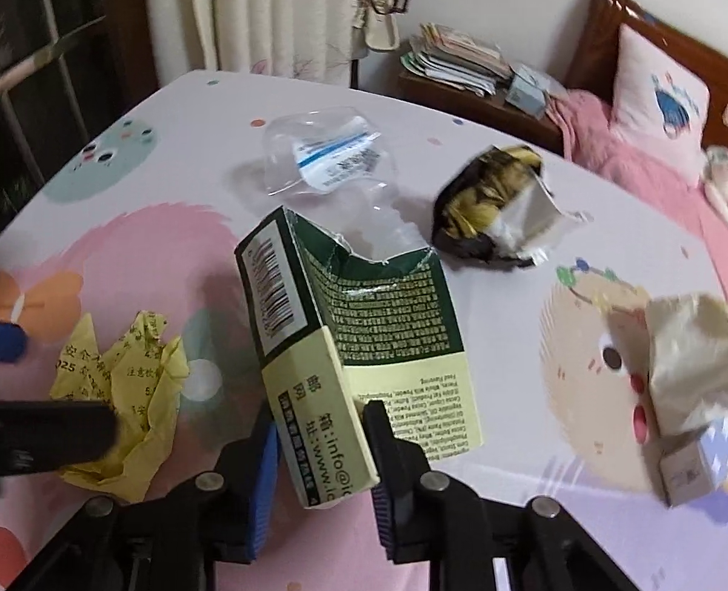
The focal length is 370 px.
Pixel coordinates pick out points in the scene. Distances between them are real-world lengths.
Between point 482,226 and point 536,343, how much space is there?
6.7 cm

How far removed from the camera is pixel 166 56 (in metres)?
0.420

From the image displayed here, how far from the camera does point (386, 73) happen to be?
105.9 cm

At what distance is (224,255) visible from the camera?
183mm

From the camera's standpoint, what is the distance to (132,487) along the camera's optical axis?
0.107 meters

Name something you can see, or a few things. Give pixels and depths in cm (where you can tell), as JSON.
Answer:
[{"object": "crushed clear plastic bottle", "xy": [327, 155]}, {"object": "green-and-cream carton", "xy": [334, 347]}, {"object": "black-and-gold wrapper", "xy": [491, 203], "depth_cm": 15.6}]

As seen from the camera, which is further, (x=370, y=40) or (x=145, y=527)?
(x=370, y=40)

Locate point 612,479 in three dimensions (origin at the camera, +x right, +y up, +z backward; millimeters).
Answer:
(125, -87, -136)

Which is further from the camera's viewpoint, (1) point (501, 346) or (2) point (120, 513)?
(1) point (501, 346)

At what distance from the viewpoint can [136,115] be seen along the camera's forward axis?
273mm

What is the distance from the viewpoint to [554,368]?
0.556ft

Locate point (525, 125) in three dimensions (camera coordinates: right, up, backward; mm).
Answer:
(435, 450, -848)

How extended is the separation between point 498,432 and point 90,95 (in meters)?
0.744

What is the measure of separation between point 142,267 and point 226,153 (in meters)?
0.111

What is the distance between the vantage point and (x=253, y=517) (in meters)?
0.065

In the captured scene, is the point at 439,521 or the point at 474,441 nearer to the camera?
the point at 439,521

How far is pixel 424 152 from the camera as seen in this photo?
0.875 ft

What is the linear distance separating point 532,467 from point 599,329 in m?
0.100
